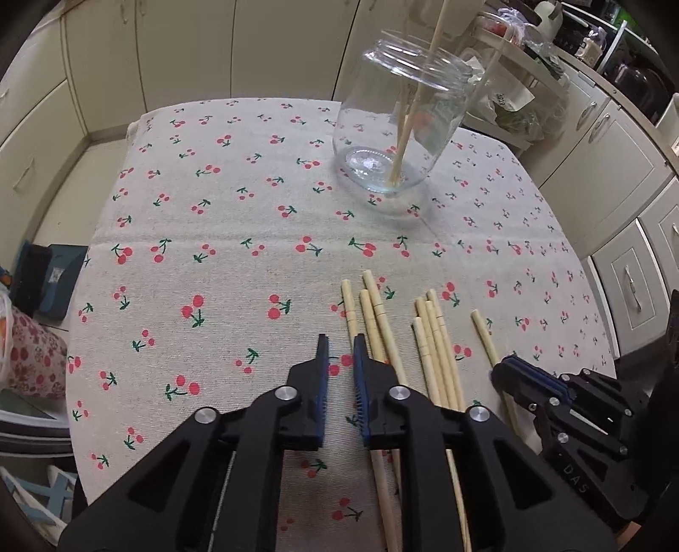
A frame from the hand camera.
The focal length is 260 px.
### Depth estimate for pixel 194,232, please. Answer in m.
About 0.147 m from the camera.

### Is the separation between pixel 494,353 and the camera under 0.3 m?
Yes.

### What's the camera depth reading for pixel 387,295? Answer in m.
Looks like 0.159 m.

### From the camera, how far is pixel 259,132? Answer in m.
Close to 0.207 m.

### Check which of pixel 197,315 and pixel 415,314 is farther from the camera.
Pixel 415,314.

